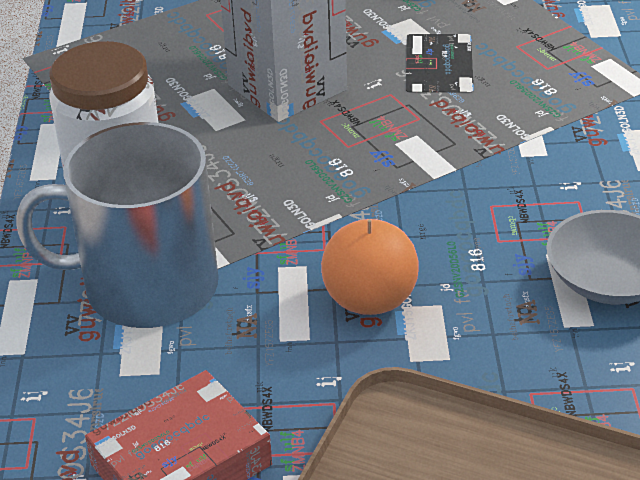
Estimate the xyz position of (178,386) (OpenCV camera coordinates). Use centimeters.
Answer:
(-8.5, 8.8, 82.5)

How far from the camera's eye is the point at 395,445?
0.817 m

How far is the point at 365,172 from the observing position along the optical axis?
1024 millimetres

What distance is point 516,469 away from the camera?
80.0 cm

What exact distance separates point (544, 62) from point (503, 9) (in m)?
0.088

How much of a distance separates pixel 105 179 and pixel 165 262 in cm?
8.7

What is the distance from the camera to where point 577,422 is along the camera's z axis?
816mm

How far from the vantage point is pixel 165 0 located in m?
1.225

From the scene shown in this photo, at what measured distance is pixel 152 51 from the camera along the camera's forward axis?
1.160 metres

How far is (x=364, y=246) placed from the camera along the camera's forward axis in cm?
87.3

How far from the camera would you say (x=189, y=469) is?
0.776m

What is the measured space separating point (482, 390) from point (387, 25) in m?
0.442

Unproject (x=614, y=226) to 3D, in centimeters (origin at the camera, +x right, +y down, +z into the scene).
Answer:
(20.1, -0.9, 94.1)

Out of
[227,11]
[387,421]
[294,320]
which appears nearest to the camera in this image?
[387,421]

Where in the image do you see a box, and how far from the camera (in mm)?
(182, 437), 794 mm

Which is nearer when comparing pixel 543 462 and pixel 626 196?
pixel 543 462

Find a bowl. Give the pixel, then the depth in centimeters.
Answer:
[598,255], 94.0 centimeters

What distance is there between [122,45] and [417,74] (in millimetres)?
278

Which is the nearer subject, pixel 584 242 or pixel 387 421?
pixel 387 421
